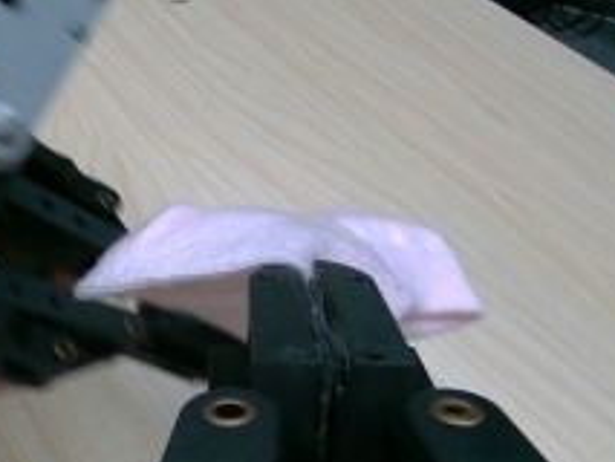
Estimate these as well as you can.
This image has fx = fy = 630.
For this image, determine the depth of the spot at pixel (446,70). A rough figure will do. 46 cm from the camera.
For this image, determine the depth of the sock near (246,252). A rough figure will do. 14 cm from the camera.
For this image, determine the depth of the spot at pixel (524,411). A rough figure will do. 29 cm from the camera.
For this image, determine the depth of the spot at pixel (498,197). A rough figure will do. 38 cm from the camera.
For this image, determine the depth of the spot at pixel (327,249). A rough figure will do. 15 cm from the camera.
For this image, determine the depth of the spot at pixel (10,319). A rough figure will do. 15 cm from the camera.
